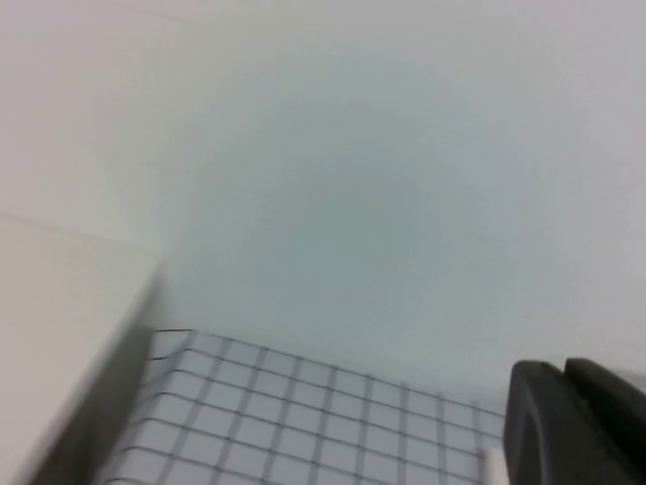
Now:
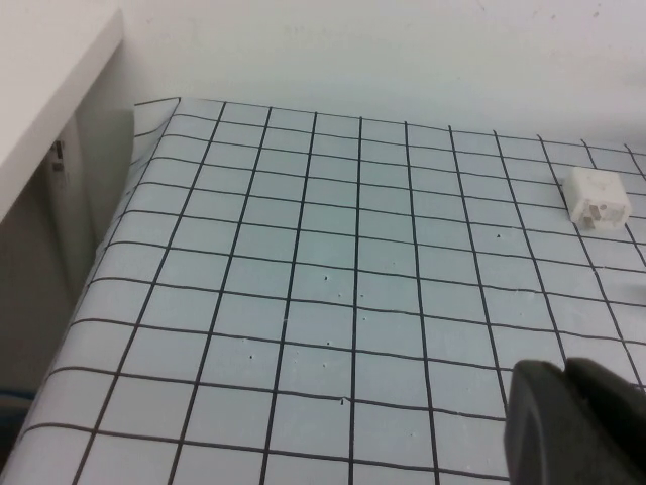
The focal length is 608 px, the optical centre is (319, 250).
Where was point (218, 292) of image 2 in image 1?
out of view
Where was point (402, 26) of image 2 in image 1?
[373, 306]
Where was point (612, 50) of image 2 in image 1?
[535, 348]
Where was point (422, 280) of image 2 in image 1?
out of view
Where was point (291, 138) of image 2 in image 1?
[274, 382]
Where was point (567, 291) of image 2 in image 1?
out of view
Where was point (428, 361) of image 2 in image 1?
out of view
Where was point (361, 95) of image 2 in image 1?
[337, 347]
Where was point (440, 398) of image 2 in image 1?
out of view
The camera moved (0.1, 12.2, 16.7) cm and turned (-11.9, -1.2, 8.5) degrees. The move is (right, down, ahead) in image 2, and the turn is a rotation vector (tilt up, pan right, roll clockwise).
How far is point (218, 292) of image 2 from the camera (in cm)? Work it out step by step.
Same point in image 1: out of view, so can't triangulate
Depth by eye ≈ 43.6 cm
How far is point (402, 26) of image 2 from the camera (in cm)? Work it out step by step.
Same point in image 1: (373, 306)
Lens distortion: small
Corrected for the turn = (373, 306) rotated by (11.9, 1.2, -8.5) degrees = (384, 170)
Shift in y = 170 - 26 = 144 px
Pixels from centre = 170 - 250 = -80 px
Depth = (focal length · move down - pixels from centre · move ahead) / shift = (608 · 12.2 - (-80) · 16.7) / 144 = (7417.6 - (-1336)) / 144 = 8753.6 / 144 = 60.8 cm
